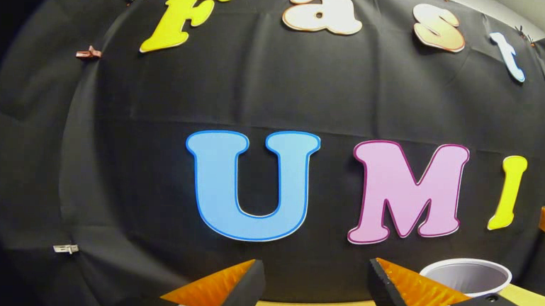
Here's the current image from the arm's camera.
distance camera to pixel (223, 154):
52.2 centimeters
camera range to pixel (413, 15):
46.5 centimeters
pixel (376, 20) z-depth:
48.2 centimeters
